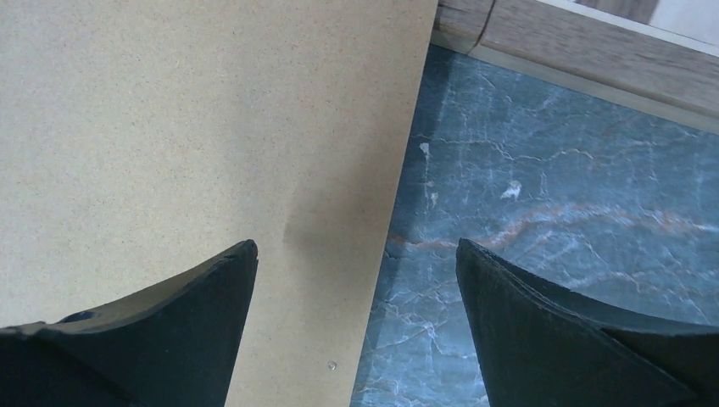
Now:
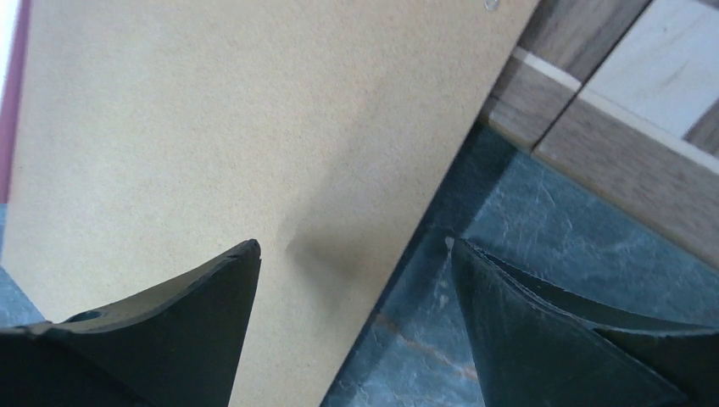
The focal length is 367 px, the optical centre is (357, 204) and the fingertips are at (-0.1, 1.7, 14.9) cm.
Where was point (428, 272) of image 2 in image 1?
[414, 179]
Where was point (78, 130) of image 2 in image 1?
out of view
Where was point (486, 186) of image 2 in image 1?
[439, 90]
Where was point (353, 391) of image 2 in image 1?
[383, 310]
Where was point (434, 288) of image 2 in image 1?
[424, 190]
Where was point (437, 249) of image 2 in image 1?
[415, 155]
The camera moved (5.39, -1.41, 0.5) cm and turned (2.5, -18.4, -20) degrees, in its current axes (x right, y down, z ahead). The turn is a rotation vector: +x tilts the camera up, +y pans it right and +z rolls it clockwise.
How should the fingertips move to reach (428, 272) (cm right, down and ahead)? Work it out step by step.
Same point in image 1: (414, 179)
Lens distortion: small
With the camera's turn undone = (414, 179) rotated by (-2.5, 18.4, 20) degrees = (546, 238)
Parallax in x = 546 − 428 = 118 px
Pixels from centre = 546 − 357 = 189 px
Depth = (focal length × move right − pixels from centre × move ahead) ÷ parallax = (367 × 5.39 − 189 × 0.5) ÷ 118 = (1978.13 − 94.5) ÷ 118 = 1883.63 ÷ 118 = 16.0 cm
Right of the camera = (x − centre x) × depth ÷ focal length = (428 − 357) × 16.0 ÷ 367 = 3.1 cm
Down from the camera = (y − centre y) × depth ÷ focal length = (272 − 204) × 16.0 ÷ 367 = 3.0 cm
Offset = (right, down, depth) − fingertips = (3.1, 3.0, 16.0) − (-0.1, 1.7, 14.9) = (3.2, 1.3, 1.1) cm
Between the fingers? maybe
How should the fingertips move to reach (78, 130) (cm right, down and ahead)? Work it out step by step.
Same point in image 1: out of view, so can't triangulate
Estimated depth ≈ 23.9 cm
Right of the camera ≈ -18.4 cm
Down from the camera ≈ -4.9 cm
Offset = (right, down, depth) − fingertips = (-18.4, -4.9, 23.9) − (-0.1, 1.7, 14.9) = (-18.3, -6.6, 9.0) cm
Between the fingers? no
